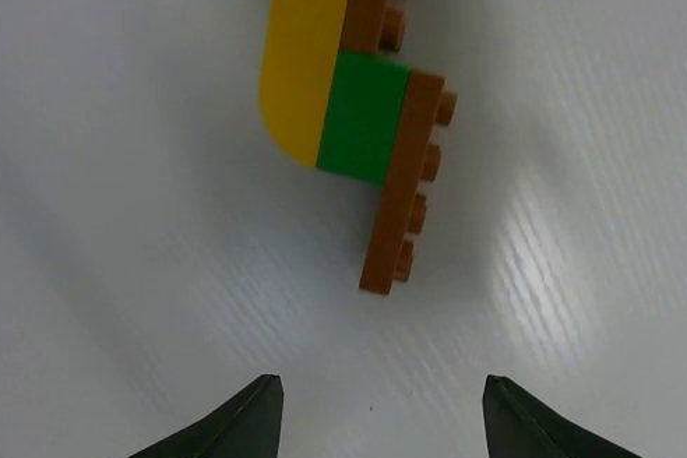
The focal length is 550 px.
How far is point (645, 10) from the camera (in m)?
0.159
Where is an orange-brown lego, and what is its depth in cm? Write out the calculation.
Position in the image: (429, 105)
Edge pixels: (384, 293), (435, 75)
Size in the image = √((435 - 384)² + (293 - 75)²) = 224 px
True size ≈ 6.1 cm
Distance from the camera = focal length × true size / size in the image = 550 × 6.1 / 224 = 15.0 cm
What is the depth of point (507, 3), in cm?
16.0
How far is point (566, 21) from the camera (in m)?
0.161
